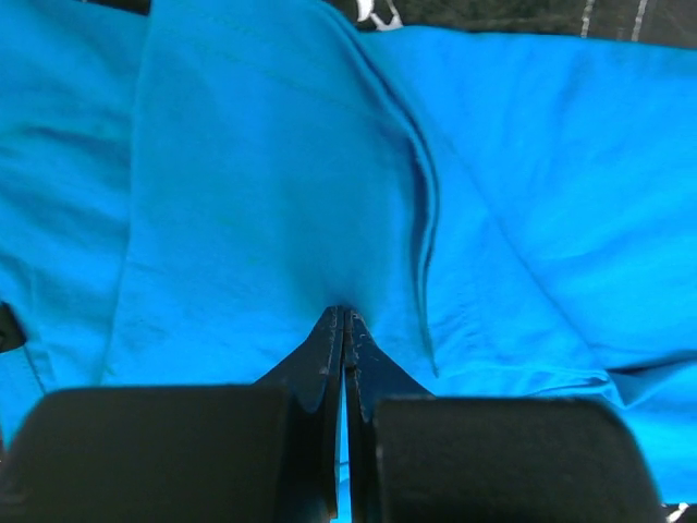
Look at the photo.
Can you tell how far the spot at pixel (75,377) is from the camera?
Answer:
6.2 inches
Distance between the spot at pixel (487,494) and the spot at pixel (279,145) please
Answer:
4.5 inches
Kindly provide the distance between the spot at pixel (151,343) and the spot at pixel (451,313).
Answer:
4.3 inches
Guess how far the spot at pixel (487,494) is from the lens.
Answer:
1.2 inches
How far does the camera sit from the spot at pixel (451,313)?
Answer:
6.0 inches
Quick one: depth of the spot at pixel (279,145)?
Answer:
5.0 inches
